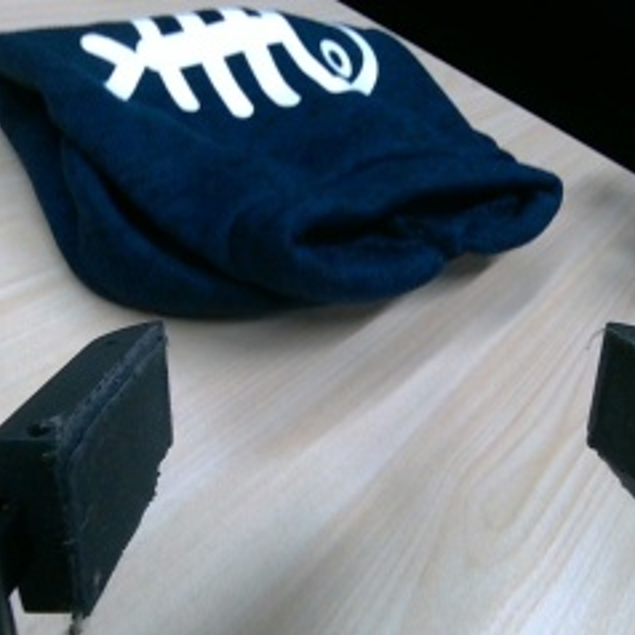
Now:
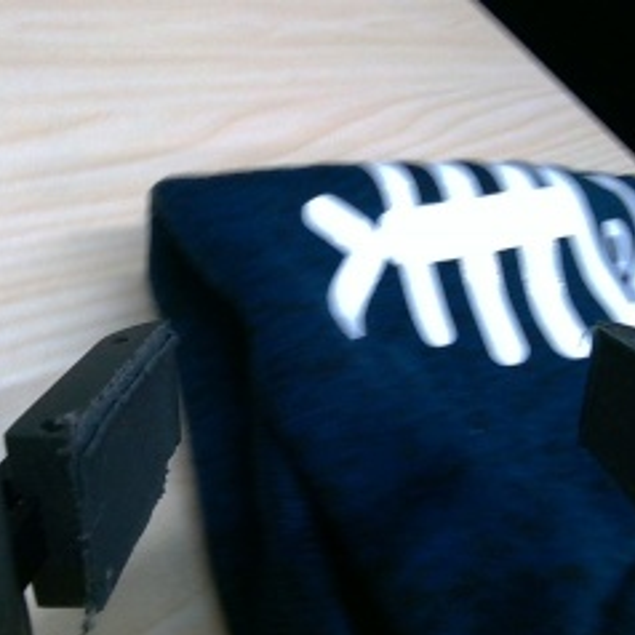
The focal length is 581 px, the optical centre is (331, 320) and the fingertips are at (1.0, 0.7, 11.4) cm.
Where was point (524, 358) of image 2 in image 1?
[252, 112]
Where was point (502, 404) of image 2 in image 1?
[239, 135]
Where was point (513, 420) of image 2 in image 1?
[247, 143]
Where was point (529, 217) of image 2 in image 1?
[246, 34]
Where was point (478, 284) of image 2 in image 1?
[214, 76]
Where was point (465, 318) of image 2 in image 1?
[207, 96]
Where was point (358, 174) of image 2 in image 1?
[119, 23]
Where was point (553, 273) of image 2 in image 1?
[271, 65]
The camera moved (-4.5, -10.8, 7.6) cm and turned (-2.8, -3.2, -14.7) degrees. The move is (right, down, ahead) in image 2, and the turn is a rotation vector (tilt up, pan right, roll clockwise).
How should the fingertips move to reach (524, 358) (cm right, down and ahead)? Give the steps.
Match in image 1: (252, 112)
Lens distortion: small
With the camera's turn undone = (252, 112) rotated by (2.8, 3.2, 14.7) degrees = (343, 71)
Parallax in y = 71 − 358 = -287 px
Pixels from centre = 71 − 320 = -249 px
Depth = (focal length × move down − pixels from centre × move ahead) / parallax = (581 × (-10.8) − (-249) × 7.6) / (-287) = (-6274.8 − (-1892.4)) / (-287) = -4382.4 / (-287) = 15.3 cm
Right of the camera = (x − centre x) × depth / focal length = (524 − 331) × 15.3 / 581 = 5.1 cm
Down from the camera = (y − centre y) × depth / focal length = (358 − 320) × 15.3 / 581 = 1.0 cm
Offset = (right, down, depth) − fingertips = (5.1, 1.0, 15.3) − (1.0, 0.7, 11.4) = (4.1, 0.3, 3.9) cm
Between the fingers? no
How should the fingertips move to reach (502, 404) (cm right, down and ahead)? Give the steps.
Match in image 1: (239, 135)
Lens distortion: small
With the camera's turn undone = (239, 135) rotated by (2.8, 3.2, 14.7) degrees = (324, 91)
Parallax in y = 91 − 404 = -313 px
Pixels from centre = 91 − 320 = -229 px
Depth = (focal length × move down − pixels from centre × move ahead) / parallax = (581 × (-10.8) − (-229) × 7.6) / (-313) = (-6274.8 − (-1740.4)) / (-313) = -4534.4 / (-313) = 14.5 cm
Right of the camera = (x − centre x) × depth / focal length = (502 − 331) × 14.5 / 581 = 4.3 cm
Down from the camera = (y − centre y) × depth / focal length = (404 − 320) × 14.5 / 581 = 2.1 cm
Offset = (right, down, depth) − fingertips = (4.3, 2.1, 14.5) − (1.0, 0.7, 11.4) = (3.3, 1.4, 3.1) cm
Between the fingers? no
